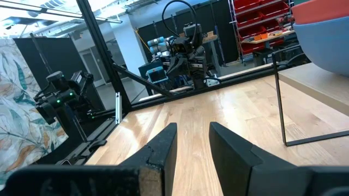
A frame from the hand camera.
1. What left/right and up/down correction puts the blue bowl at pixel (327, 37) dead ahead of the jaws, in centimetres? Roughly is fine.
Right: 14cm / up: 5cm.
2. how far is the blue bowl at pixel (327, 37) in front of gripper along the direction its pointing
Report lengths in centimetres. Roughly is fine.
8cm.
